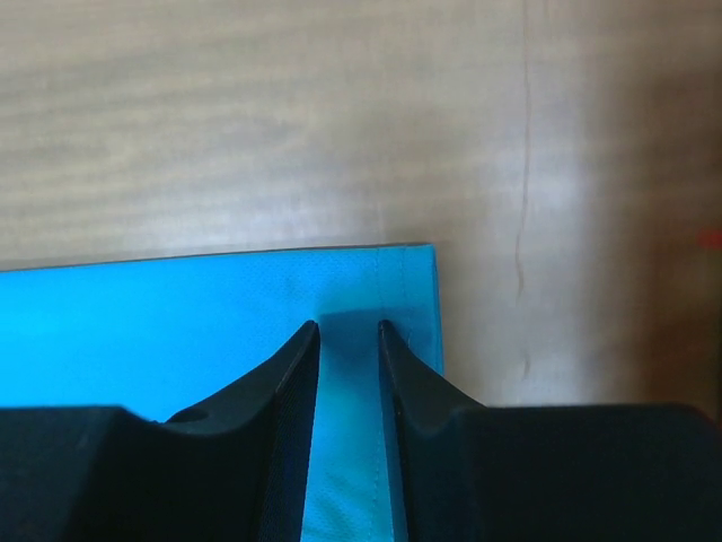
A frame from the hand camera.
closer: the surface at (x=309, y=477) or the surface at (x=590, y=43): the surface at (x=590, y=43)
